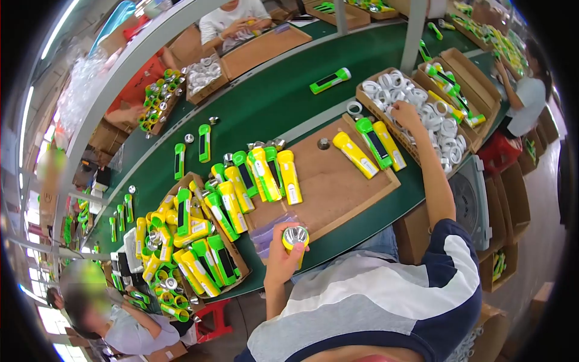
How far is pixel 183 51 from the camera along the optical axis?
139.4 centimetres

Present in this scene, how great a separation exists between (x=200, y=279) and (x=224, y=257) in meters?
0.105

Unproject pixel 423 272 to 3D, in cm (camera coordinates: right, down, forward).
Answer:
(20.1, 13.7, 20.3)

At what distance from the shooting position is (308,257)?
56.9 cm

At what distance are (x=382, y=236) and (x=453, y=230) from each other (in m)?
0.360

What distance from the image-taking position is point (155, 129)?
813mm

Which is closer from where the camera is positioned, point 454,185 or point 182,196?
point 182,196

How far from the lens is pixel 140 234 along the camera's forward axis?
1.822 ft

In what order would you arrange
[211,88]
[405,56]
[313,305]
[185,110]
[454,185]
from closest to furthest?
1. [313,305]
2. [405,56]
3. [454,185]
4. [211,88]
5. [185,110]

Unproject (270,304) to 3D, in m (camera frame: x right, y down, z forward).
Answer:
(-0.043, 0.280, 0.357)

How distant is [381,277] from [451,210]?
0.866ft

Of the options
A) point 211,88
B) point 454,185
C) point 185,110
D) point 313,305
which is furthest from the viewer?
point 185,110

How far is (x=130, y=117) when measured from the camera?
69.2cm

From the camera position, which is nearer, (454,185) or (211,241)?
(211,241)

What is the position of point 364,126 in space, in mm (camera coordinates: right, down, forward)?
(229, -170, 522)

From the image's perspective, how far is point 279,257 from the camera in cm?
35.3

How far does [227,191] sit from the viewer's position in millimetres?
552

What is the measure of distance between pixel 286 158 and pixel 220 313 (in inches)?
49.24

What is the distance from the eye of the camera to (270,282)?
0.361 metres

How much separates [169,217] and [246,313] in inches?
34.18

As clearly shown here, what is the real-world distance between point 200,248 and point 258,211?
0.713 feet

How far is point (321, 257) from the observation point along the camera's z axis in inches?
22.18
